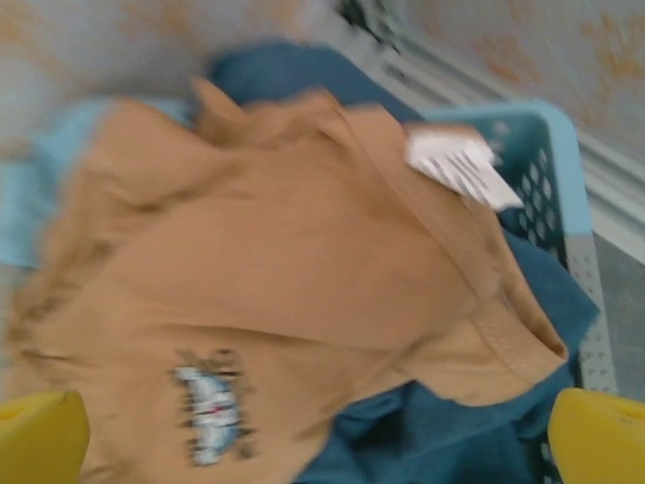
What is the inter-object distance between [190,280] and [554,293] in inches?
5.60

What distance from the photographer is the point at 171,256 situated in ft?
0.609

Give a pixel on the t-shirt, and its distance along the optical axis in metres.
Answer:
(264, 252), 0.168 metres

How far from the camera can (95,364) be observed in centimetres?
21.6

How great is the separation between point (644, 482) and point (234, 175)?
0.152 meters

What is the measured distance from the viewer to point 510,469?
0.198 meters

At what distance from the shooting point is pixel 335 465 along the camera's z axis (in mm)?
191

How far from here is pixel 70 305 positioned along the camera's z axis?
0.223 m

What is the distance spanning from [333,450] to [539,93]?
293 mm

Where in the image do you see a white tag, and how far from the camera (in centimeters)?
(460, 162), 14.0 centimeters

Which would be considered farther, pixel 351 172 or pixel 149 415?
pixel 149 415

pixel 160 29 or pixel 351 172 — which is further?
pixel 160 29

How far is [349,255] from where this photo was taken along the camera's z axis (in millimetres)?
158

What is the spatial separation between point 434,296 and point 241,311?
2.74 inches

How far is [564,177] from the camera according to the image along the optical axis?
0.665 feet

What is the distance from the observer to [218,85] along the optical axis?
21.4cm

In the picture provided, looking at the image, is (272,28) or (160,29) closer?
(160,29)

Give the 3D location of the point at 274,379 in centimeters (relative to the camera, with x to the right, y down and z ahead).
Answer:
(-1.8, 5.1, 17.4)

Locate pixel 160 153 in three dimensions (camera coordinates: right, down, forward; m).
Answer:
(-0.069, -0.038, 0.195)
